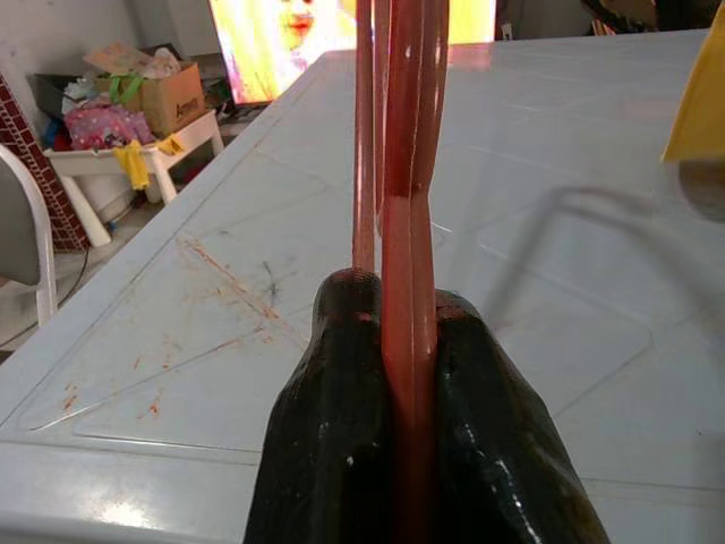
the point at 521,196 → the point at 59,449 length (cm) ... 29.9
the point at 583,364 range from camera (cm) ... 19.5
depth reading for the point at 412,430 (cm) ... 6.4
distance between the point at 288,162 and the point at 207,279 (cm) ... 18.3
depth at the point at 207,279 (cm) ... 28.1
d_depth(the point at 288,162, the point at 59,449) (cm) ... 23.7
